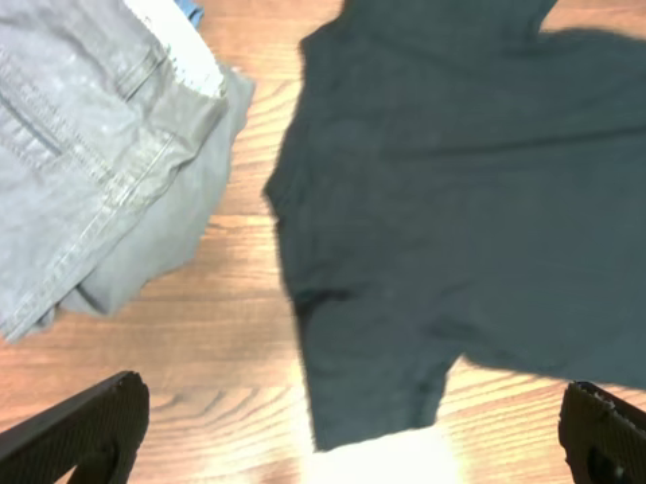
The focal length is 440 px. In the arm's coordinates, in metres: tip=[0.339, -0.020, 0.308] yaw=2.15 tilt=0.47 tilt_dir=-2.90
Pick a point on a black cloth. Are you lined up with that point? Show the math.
Black cloth: pixel (526, 188)
Spot straight below the gripper: (298, 275)
Error right in the image ≈ 0.229 m
Error up in the image ≈ 0.087 m
Image right, in the arm's axes = (cos(yaw), sin(yaw)) = (cos(2.15), sin(2.15)) = (-0.547, 0.837)
Image up, in the arm's axes = (-sin(yaw), cos(yaw)) = (-0.837, -0.547)
Move = error right × image right + error up × image up = 0.229 × (-0.547, 0.837) + 0.087 × (-0.837, -0.547) = (-0.198, 0.144) m
New position = tip + move = (0.339, -0.020) + (-0.198, 0.144) = (0.141, 0.124) m
Length of the move = √((-0.198)² + 0.144²) = 0.245 m
Lined up (within 0.02 m)? 0.245 ≥ 0.02, so no
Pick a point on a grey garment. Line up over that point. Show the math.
Grey garment: pixel (66, 125)
Spot straight below the gripper: (298, 275)
Error right in the image ≈ -0.155 m
Error up in the image ≈ 0.107 m
Image right, in the arm's axes = (cos(yaw), sin(yaw)) = (cos(2.15), sin(2.15)) = (-0.547, 0.837)
Image up, in the arm's axes = (-sin(yaw), cos(yaw)) = (-0.837, -0.547)
Move = error right × image right + error up × image up = -0.155 × (-0.547, 0.837) + 0.107 × (-0.837, -0.547) = (-0.005, -0.188) m
New position = tip + move = (0.339, -0.020) + (-0.005, -0.188) = (0.334, -0.208) m
Length of the move = √((-0.005)² + (-0.188)²) = 0.188 m
Already lined up (within 0.02 m)? 0.188 ≥ 0.02, so no
